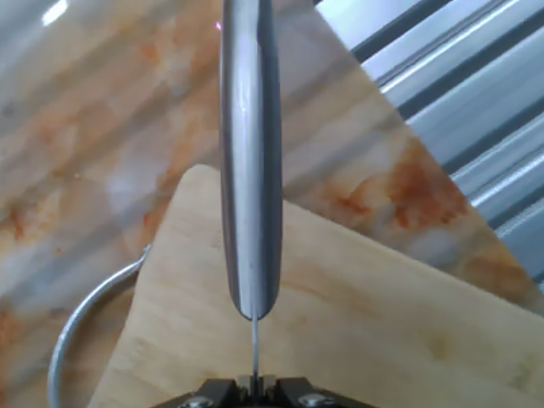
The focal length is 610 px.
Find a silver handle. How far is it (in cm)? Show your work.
Position in the image: (251, 61)
Opposite edges: (222, 152), (280, 152)
Size in the image = 280 - 222 = 58 px
True size ≈ 1.5 cm
Depth = focal length × true size / size in the image = 610 × 1.5 / 58 = 15.8 cm
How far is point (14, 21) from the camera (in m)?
0.332
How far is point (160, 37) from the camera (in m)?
0.332
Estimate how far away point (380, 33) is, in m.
0.331
